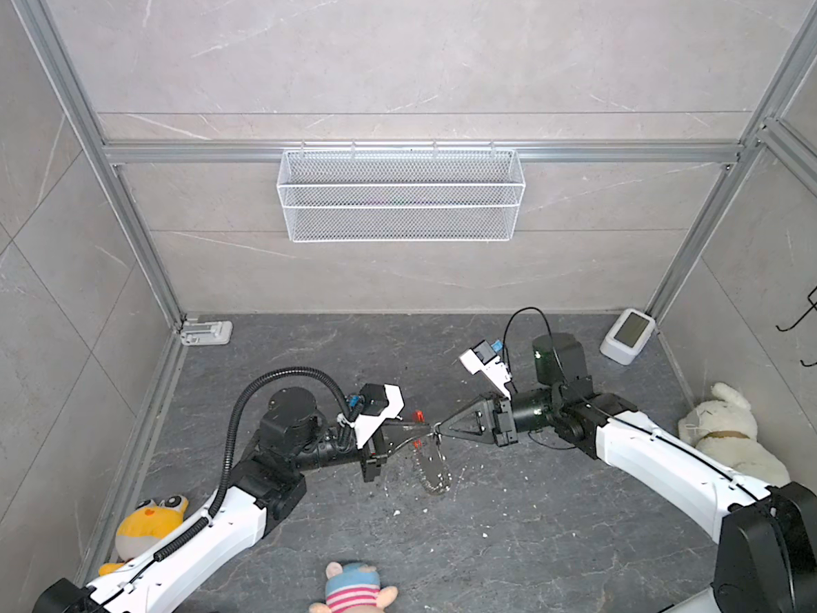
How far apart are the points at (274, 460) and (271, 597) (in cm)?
33.8
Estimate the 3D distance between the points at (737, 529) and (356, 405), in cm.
38.6
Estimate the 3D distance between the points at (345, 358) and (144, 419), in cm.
45.7
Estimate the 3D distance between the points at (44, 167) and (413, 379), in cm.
76.8
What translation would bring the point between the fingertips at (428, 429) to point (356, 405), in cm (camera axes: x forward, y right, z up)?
-11.5, -9.2, 4.4
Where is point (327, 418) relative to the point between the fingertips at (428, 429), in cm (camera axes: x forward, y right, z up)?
-8.7, -13.0, 2.6
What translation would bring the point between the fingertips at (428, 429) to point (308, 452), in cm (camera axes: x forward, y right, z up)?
-7.2, -15.5, -1.9
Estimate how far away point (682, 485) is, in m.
0.52
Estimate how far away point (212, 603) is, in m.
0.81
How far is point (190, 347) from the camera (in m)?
1.17
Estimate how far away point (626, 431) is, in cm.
58.9
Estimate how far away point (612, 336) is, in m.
1.14
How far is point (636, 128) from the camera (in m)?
0.93
